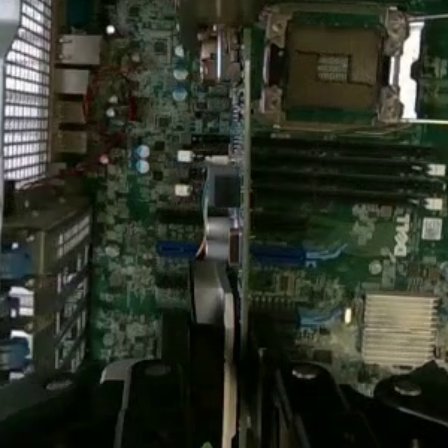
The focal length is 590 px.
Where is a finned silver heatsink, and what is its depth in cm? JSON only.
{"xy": [397, 326], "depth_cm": 35.8}
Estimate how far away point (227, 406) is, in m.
0.139
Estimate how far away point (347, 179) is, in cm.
35.4
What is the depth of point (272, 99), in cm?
35.2
